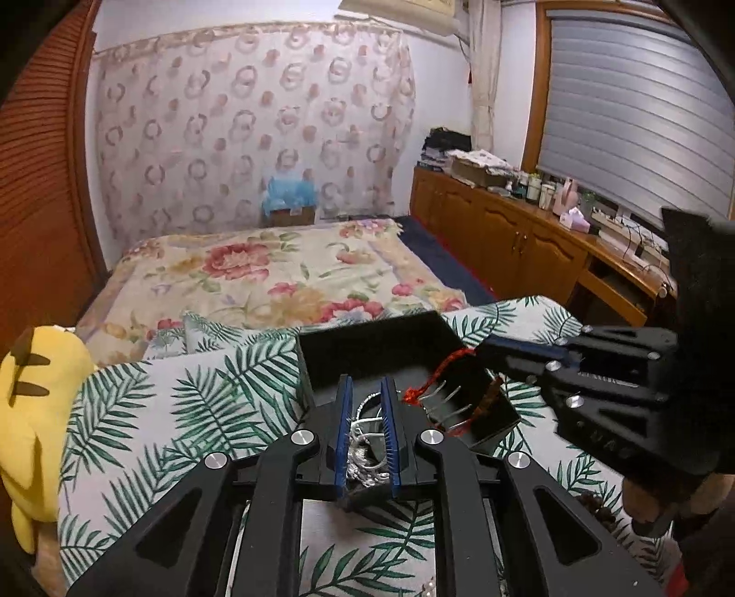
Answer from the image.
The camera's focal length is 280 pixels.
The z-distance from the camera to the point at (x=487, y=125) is 1589 mm.
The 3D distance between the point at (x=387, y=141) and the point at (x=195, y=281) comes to 1667 mm.
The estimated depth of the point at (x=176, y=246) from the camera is 998 mm.
